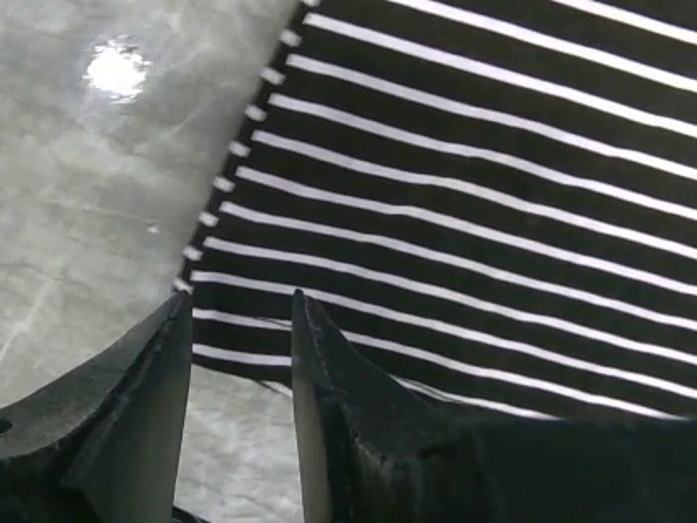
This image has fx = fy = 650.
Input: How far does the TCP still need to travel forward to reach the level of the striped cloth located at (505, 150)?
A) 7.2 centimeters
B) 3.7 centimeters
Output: B) 3.7 centimeters
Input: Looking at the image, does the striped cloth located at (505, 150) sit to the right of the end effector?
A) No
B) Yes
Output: B) Yes
